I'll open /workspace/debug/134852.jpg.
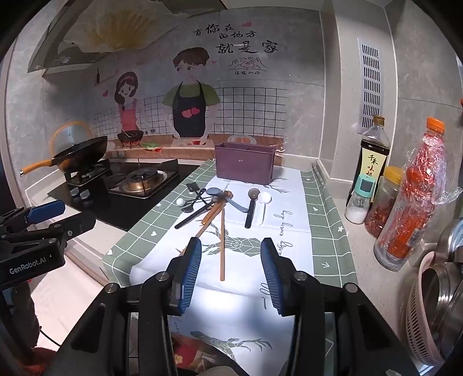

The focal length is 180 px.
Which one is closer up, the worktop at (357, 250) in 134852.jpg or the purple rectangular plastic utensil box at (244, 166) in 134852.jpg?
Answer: The worktop.
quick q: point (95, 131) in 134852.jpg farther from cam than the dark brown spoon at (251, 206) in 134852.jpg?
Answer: Yes
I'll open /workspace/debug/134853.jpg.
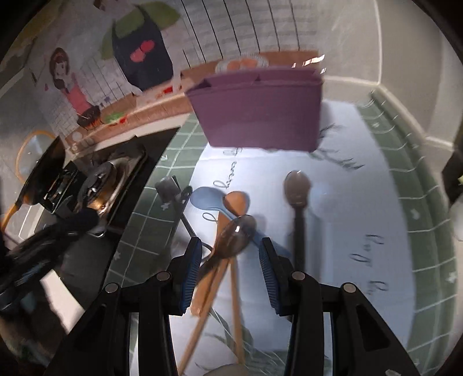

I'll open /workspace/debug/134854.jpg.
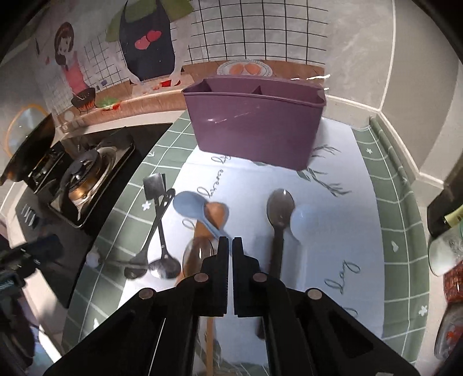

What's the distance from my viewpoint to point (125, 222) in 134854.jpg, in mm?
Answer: Approximately 216 mm.
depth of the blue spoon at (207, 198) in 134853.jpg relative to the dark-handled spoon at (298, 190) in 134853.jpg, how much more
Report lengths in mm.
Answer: About 37 mm further away.
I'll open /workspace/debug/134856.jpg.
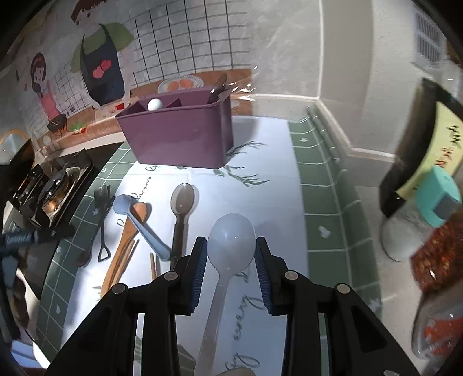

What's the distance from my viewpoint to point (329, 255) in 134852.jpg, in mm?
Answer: 287 mm or so.
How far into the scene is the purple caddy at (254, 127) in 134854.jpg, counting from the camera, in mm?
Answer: About 211 mm.
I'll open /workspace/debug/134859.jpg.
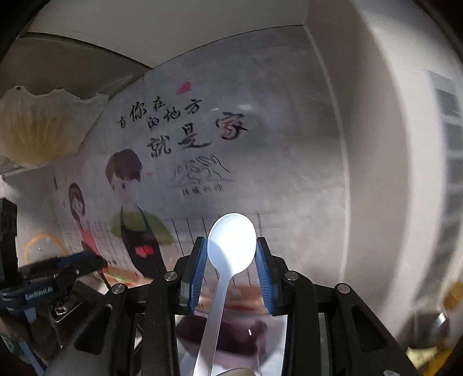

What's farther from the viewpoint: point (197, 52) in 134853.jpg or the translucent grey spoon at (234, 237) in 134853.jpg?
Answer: point (197, 52) in 134853.jpg
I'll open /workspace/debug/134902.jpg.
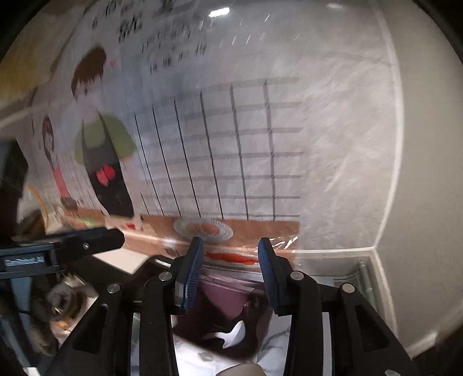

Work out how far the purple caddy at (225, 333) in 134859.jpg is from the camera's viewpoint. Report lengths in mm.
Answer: I'd say 297 mm.
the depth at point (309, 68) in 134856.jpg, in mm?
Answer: About 269 mm from the camera.
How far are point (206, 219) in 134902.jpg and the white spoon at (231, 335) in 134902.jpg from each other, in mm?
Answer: Best guess: 194 mm.
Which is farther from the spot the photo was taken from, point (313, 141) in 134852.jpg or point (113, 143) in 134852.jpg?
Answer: Point (113, 143) in 134852.jpg sits farther back.
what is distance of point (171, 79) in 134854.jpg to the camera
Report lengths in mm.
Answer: It's 351 mm away.
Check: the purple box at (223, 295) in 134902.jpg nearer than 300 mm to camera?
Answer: Yes
